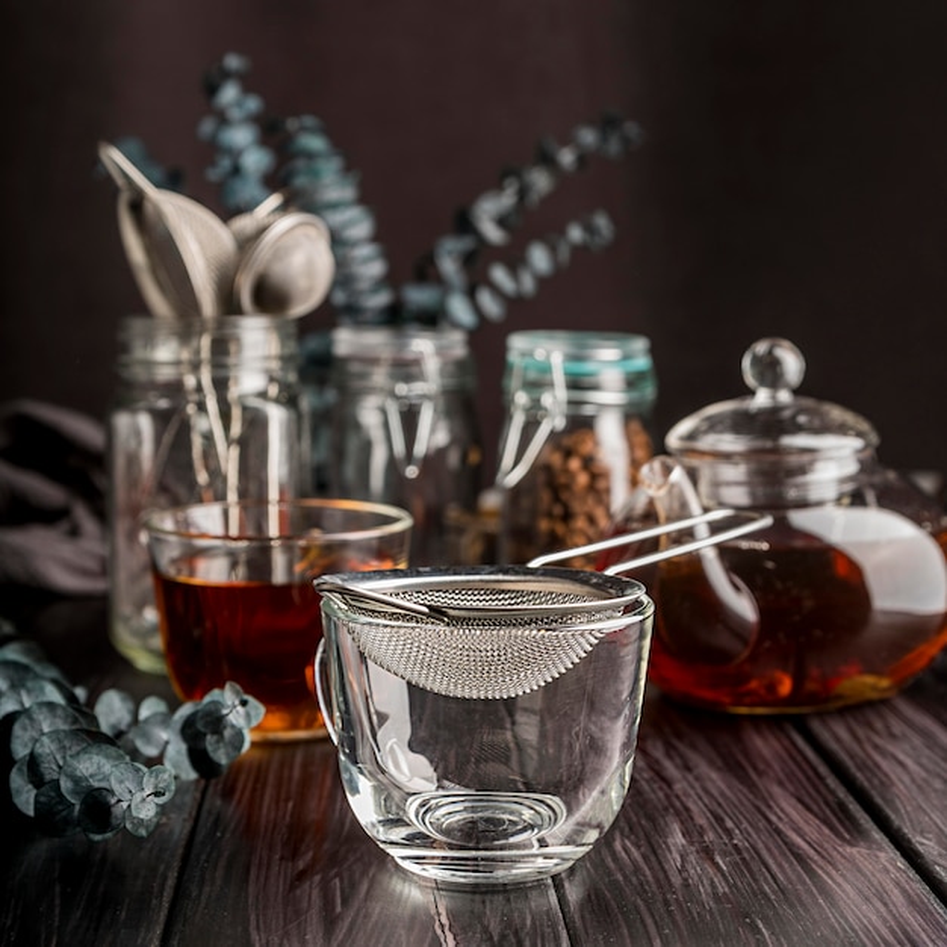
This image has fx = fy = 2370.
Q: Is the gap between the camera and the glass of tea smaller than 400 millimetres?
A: no
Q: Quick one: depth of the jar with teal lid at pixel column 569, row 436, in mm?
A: That's 1017 millimetres.
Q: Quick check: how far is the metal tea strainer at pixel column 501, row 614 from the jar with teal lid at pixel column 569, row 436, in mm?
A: Roughly 305 millimetres in a straight line.
